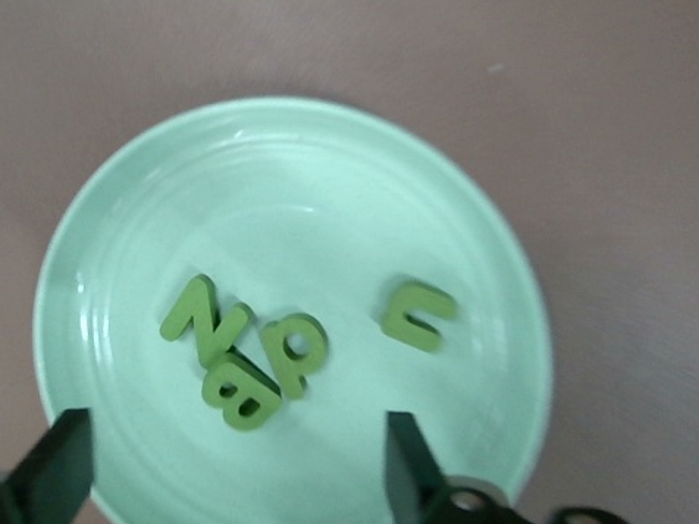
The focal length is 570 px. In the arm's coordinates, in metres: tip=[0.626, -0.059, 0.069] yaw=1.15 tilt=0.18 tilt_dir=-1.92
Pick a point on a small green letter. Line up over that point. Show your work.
Small green letter: pixel (290, 366)
Where the gripper would land: (280, 367)
Gap right in the picture ≈ 0.004 m
Gap up in the picture ≈ 0.001 m
Picture right, in the arm's axes = (cos(yaw), sin(yaw)) = (cos(1.15), sin(1.15)) = (0.408, 0.913)
Picture up, in the arm's axes = (-sin(yaw), cos(yaw)) = (-0.913, 0.408)
Move = gap right * picture right + gap up * picture up = 0.004 * (0.408, 0.913) + 0.001 * (-0.913, 0.408) = (0.001, 0.004) m
Target = tip + move = (0.626, -0.059) + (0.001, 0.004) = (0.627, -0.055) m
Distance to move = sqrt(0.001^2 + 0.004^2) = 0.004 m
Lined up before the move (within 0.02 m)? 0.004 < 0.02, so yes
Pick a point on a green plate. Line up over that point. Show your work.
Green plate: pixel (309, 206)
Where the gripper would land: (280, 367)
Gap right in the picture ≈ 0.012 m
Gap up in the picture ≈ 0.066 m
Picture right, in the arm's axes = (cos(yaw), sin(yaw)) = (cos(1.15), sin(1.15)) = (0.408, 0.913)
Picture up, in the arm's axes = (-sin(yaw), cos(yaw)) = (-0.913, 0.408)
Move = gap right * picture right + gap up * picture up = 0.012 * (0.408, 0.913) + 0.066 * (-0.913, 0.408) = (-0.055, 0.038) m
Target = tip + move = (0.626, -0.059) + (-0.055, 0.038) = (0.571, -0.021) m
Distance to move = sqrt((-0.055)^2 + 0.038^2) = 0.067 m
Lined up before the move (within 0.02 m)? 0.067 >= 0.02, so no
